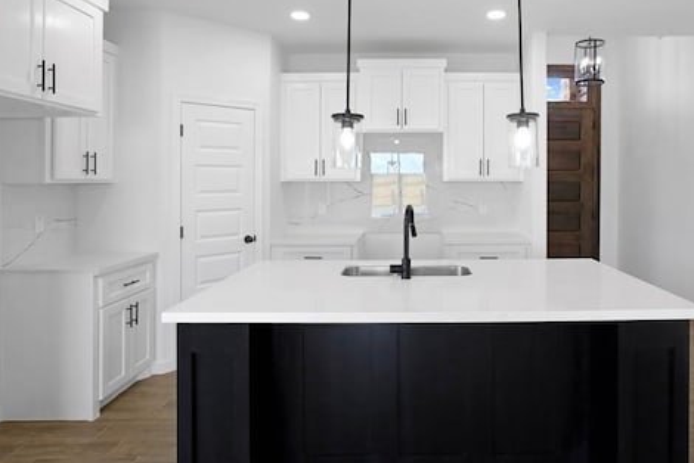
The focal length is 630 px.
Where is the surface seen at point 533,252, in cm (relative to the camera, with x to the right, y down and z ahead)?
(146, 17, 487)

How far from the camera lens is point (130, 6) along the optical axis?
14.5ft

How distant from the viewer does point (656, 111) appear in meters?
6.37

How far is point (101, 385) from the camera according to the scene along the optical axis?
3695mm

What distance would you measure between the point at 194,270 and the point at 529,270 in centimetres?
252

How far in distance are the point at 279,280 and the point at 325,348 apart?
0.41m

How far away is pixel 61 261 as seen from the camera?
3.94m

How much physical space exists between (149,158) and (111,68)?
2.10 ft

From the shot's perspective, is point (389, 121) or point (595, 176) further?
point (595, 176)

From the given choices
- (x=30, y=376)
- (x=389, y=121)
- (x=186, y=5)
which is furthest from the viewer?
(x=389, y=121)

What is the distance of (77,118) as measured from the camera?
394cm

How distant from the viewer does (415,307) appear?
231 cm

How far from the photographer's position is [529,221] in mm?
5008

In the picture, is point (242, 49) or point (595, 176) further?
point (595, 176)

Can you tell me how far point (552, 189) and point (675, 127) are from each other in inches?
61.8

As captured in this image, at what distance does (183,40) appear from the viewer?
15.1ft

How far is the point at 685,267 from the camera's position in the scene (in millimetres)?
5870

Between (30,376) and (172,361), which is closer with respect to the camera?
(30,376)

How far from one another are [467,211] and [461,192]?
18 centimetres

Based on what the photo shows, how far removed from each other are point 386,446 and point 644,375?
111 centimetres

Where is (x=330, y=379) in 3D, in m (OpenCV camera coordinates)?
(-0.07, 0.63, 2.72)

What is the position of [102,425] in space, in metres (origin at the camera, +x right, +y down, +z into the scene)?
(-1.33, 1.06, 3.58)

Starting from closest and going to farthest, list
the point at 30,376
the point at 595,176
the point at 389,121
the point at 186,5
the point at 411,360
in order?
the point at 411,360
the point at 30,376
the point at 186,5
the point at 389,121
the point at 595,176
